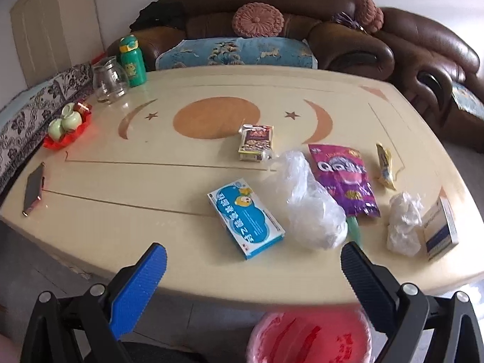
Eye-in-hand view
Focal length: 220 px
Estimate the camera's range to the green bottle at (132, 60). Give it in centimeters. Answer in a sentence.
The depth of the green bottle at (132, 60) is 59.9 cm.
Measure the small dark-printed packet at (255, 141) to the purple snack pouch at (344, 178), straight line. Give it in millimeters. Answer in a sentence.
A straight line from the small dark-printed packet at (255, 141) to the purple snack pouch at (344, 178) would be 170 mm long.
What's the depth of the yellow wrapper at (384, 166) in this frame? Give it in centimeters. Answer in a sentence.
The yellow wrapper at (384, 166) sits 34.6 cm from the camera.
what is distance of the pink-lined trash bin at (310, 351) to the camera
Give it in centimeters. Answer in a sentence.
From the lens, the pink-lined trash bin at (310, 351) is about 47.3 cm away.
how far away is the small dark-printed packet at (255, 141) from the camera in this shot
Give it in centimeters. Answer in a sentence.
Relative to the camera, the small dark-printed packet at (255, 141) sits at a depth of 39.3 cm.
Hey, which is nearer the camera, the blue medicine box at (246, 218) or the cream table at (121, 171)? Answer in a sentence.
Of the blue medicine box at (246, 218) and the cream table at (121, 171), the camera is closer to the blue medicine box.
